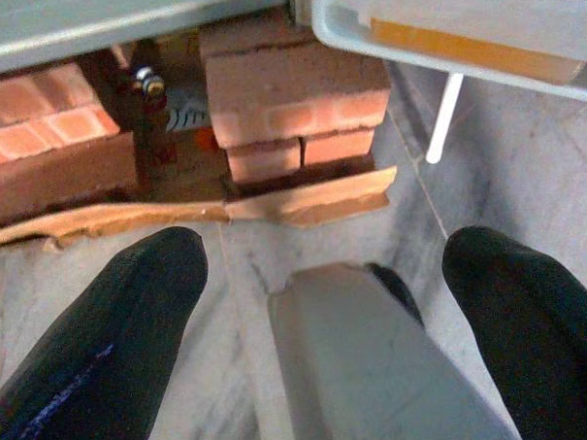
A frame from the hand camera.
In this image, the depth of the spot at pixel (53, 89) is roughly 492 mm.
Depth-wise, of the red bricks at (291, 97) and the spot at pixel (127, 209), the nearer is the red bricks at (291, 97).
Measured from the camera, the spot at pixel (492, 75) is 308 mm away.
